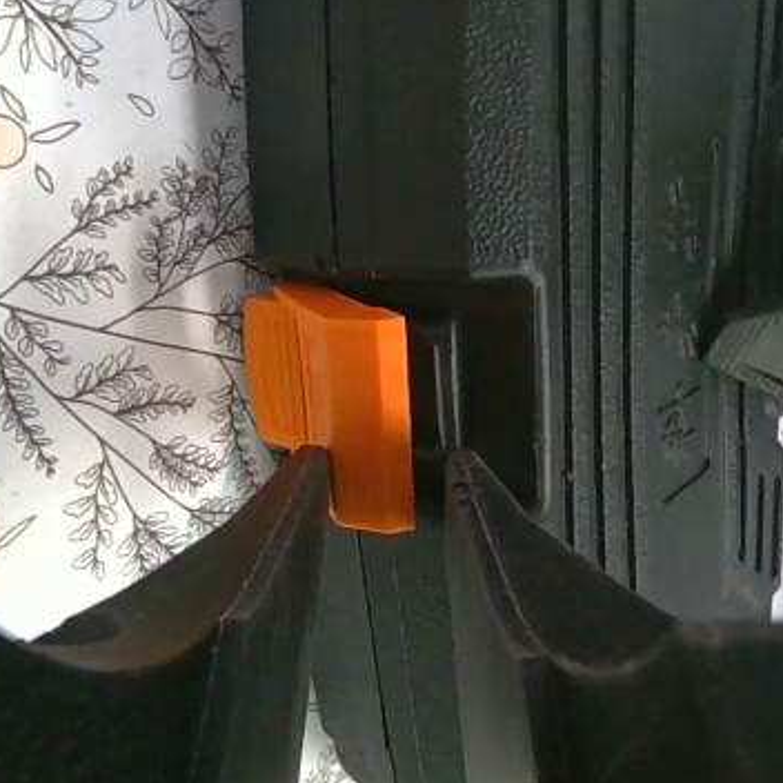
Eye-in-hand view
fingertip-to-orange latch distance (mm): 23
